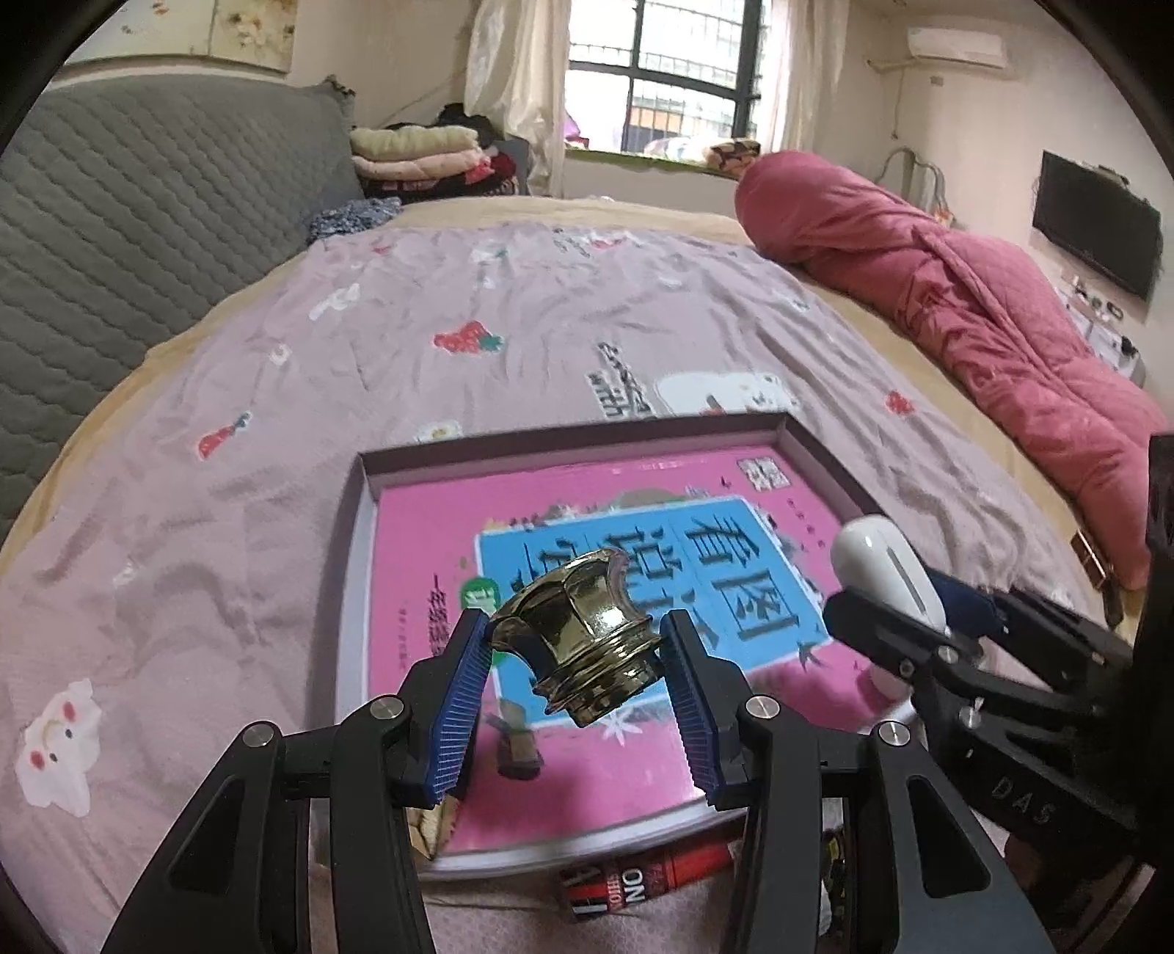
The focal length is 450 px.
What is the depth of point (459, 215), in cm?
106.7
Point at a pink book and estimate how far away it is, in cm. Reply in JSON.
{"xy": [410, 558], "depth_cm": 23.1}
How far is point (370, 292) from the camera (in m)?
0.52
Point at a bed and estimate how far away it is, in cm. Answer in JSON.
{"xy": [220, 353], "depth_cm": 39.1}
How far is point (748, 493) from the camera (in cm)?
28.3
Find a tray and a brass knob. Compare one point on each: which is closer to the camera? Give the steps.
Tray: at (353, 558), depth ≈ 21.5 cm
Brass knob: at (580, 631), depth ≈ 10.1 cm
Depths: 10.1 < 21.5
Closer to the camera: brass knob
